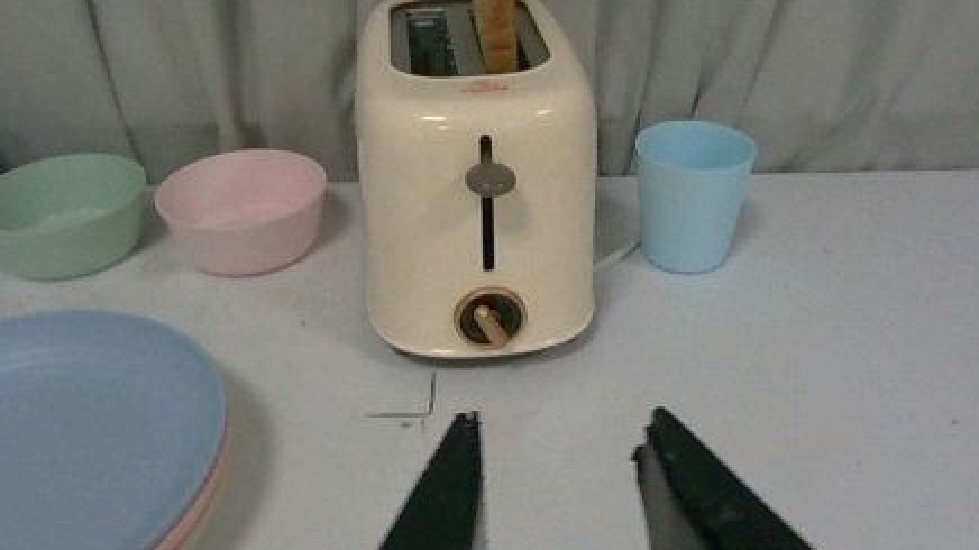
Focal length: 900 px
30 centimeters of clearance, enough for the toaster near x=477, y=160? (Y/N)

Y.

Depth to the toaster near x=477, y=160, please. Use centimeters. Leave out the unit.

45

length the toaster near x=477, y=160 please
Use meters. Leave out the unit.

0.19

